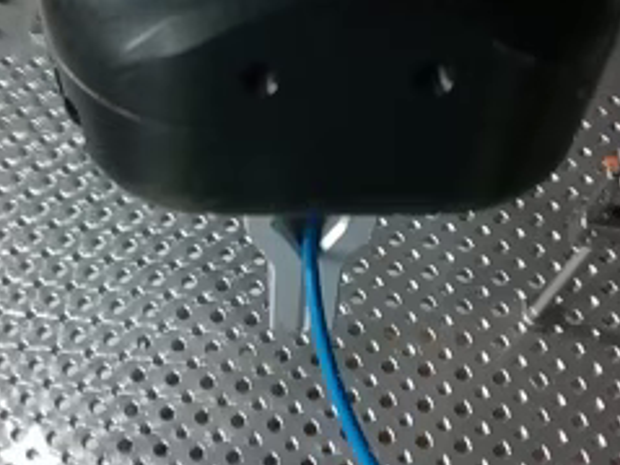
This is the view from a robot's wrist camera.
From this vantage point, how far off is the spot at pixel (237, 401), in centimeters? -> 43
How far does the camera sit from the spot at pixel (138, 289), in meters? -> 0.46
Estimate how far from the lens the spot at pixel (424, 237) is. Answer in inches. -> 19
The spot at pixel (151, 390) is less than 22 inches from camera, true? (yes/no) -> yes
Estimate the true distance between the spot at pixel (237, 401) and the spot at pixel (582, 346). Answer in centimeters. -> 19
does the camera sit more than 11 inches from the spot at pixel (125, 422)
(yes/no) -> yes
